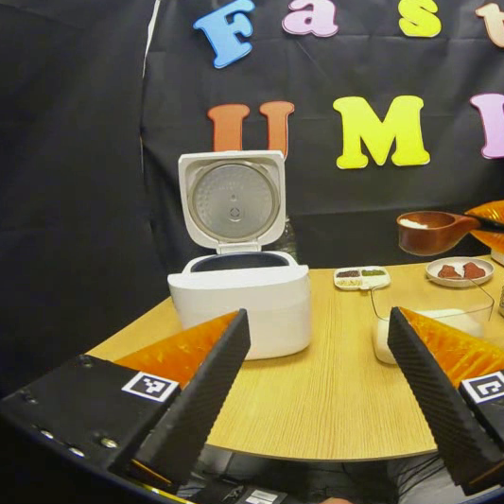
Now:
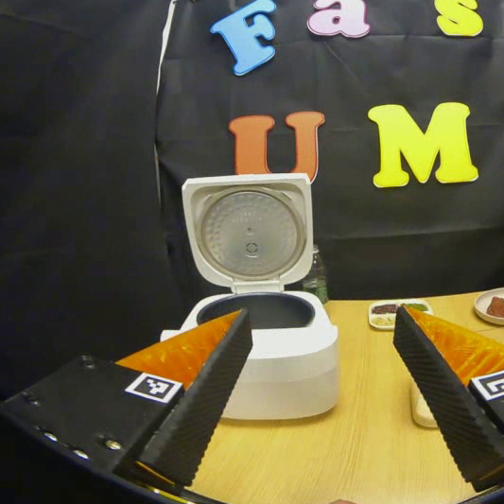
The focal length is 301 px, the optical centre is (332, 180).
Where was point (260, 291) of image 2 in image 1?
[241, 251]
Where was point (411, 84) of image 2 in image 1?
[373, 79]
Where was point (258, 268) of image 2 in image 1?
[239, 230]
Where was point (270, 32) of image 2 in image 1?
[248, 30]
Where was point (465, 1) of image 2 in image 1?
[427, 5]
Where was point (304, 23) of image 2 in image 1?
[280, 22]
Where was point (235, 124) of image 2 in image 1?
[214, 112]
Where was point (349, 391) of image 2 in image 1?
[320, 337]
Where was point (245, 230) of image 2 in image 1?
[229, 197]
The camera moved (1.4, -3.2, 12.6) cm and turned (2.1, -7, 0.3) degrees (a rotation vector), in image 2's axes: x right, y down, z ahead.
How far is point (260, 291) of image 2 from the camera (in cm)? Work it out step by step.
Same point in image 1: (241, 251)
Lens distortion: too large to triangulate
Depth ~ 53.2 cm
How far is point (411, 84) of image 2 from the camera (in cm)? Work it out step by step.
Same point in image 1: (373, 79)
Lens distortion: too large to triangulate
Depth ~ 89.0 cm
